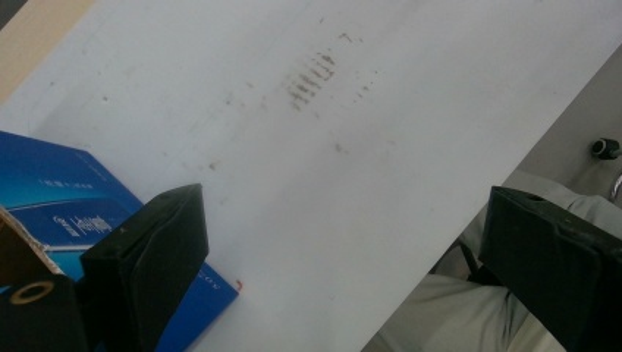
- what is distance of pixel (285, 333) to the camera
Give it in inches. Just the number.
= 13.6
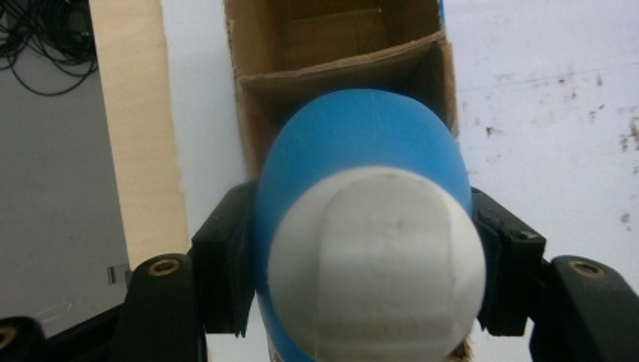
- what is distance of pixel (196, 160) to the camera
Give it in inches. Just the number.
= 13.3
